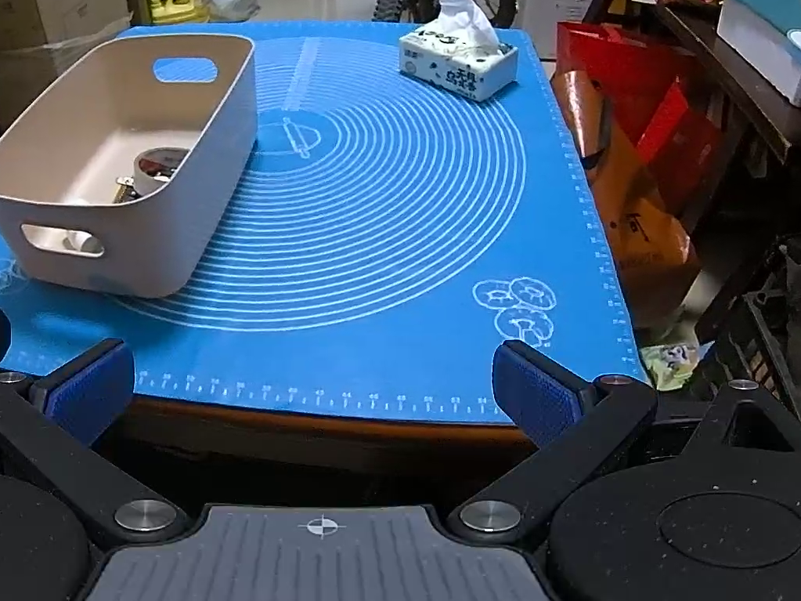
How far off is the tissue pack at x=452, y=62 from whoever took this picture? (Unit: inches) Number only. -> 28.0
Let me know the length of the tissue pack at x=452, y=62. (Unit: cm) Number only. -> 15.9
